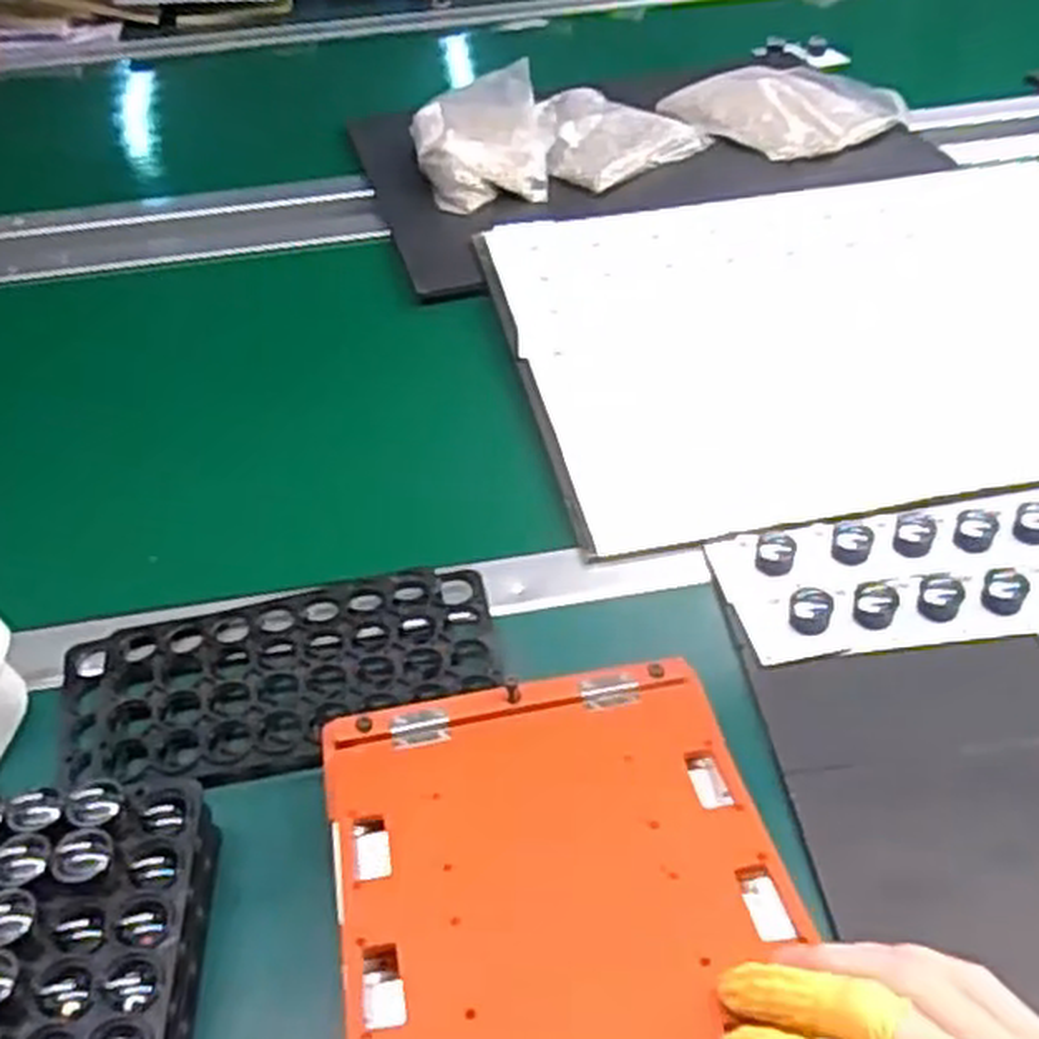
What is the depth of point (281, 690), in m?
0.52
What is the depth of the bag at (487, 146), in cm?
93.0
